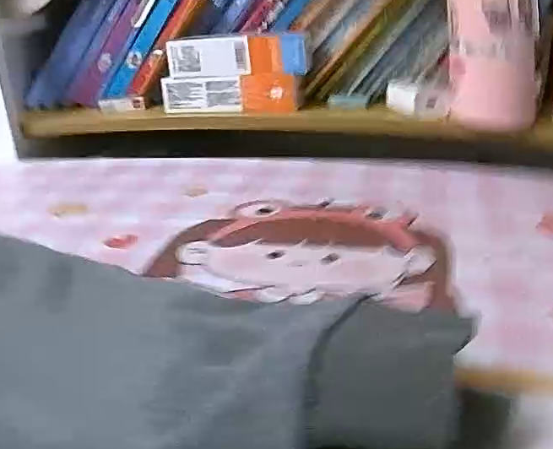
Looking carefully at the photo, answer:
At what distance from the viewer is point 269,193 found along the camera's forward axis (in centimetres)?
52.8

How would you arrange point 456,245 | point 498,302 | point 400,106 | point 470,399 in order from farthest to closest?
1. point 400,106
2. point 456,245
3. point 498,302
4. point 470,399

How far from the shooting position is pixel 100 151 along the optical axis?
28.99 inches

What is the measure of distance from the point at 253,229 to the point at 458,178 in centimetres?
20.6

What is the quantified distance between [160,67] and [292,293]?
1.381 ft

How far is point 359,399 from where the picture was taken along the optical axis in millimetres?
204

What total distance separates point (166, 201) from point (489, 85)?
12.16 inches

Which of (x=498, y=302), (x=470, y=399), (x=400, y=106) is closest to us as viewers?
(x=470, y=399)

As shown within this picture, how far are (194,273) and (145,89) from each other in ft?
1.25

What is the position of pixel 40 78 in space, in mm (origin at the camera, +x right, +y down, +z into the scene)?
(-292, -196, 756)

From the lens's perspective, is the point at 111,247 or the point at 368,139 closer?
the point at 111,247

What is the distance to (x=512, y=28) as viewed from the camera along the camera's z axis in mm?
523

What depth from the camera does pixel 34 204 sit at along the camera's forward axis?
21.46 inches

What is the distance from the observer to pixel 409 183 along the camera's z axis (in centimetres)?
53.8

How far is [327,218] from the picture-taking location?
0.47 meters

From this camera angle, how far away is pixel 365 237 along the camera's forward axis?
0.43 m

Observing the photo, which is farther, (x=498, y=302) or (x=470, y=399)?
(x=498, y=302)

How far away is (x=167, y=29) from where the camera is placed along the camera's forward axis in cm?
69.3

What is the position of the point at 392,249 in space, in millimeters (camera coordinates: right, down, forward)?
(77, 15, 417)

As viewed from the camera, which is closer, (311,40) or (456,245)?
(456,245)

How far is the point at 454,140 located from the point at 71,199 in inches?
14.76

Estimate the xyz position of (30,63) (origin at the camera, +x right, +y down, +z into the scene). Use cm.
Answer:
(-30.2, -21.5, 74.8)

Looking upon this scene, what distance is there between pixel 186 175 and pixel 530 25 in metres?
0.36
